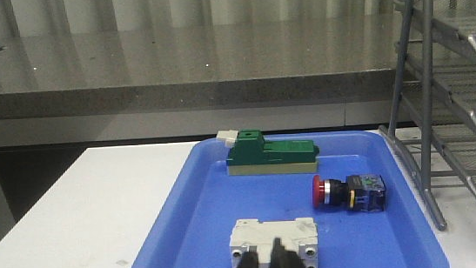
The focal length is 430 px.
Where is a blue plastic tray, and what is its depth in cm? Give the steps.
Pixel: (378, 255)
Edges: (157, 219), (423, 214)
Apparent size = sqrt((423 - 157)**2 + (219 - 214)**2) = 266 px
Actual size ~ 26.0 cm
Distance from the camera = focal length * actual size / apparent size = 430 * 26.0 / 266 = 42.0 cm
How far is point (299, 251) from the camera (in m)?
0.363
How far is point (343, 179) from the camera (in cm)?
54.0
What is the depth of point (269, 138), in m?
0.600
